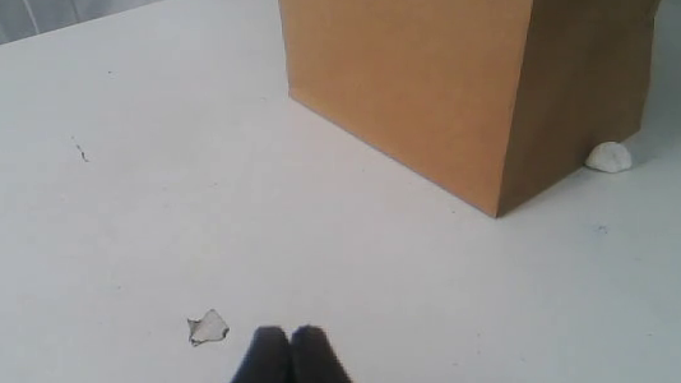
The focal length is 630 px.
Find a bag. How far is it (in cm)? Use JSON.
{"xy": [478, 51], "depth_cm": 31.1}
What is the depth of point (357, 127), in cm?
43.4
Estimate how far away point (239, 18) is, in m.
0.655
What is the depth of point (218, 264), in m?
0.361
